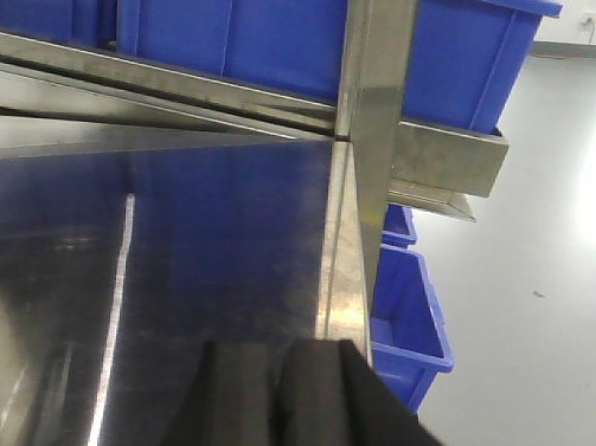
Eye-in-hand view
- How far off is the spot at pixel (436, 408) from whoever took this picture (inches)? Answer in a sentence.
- By my estimate, the spot at pixel (436, 408) is 53 inches from the camera.
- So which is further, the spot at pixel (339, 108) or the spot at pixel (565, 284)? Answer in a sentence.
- When the spot at pixel (339, 108) and the spot at pixel (565, 284) are compared by camera distance, the farther is the spot at pixel (565, 284).
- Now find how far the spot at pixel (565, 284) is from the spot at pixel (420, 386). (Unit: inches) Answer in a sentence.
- distance from the spot at pixel (420, 386) to the spot at pixel (565, 284) is roughly 43 inches
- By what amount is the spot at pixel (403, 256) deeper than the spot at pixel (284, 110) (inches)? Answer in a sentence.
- From the viewpoint, the spot at pixel (403, 256) is farther than the spot at pixel (284, 110) by approximately 29 inches.
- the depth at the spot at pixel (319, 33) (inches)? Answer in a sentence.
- The camera depth at the spot at pixel (319, 33) is 24 inches.
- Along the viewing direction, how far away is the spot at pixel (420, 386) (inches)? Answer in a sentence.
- The spot at pixel (420, 386) is at a depth of 40 inches.
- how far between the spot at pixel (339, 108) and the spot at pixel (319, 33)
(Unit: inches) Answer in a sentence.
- The vector from the spot at pixel (339, 108) to the spot at pixel (319, 33) has a length of 4 inches.
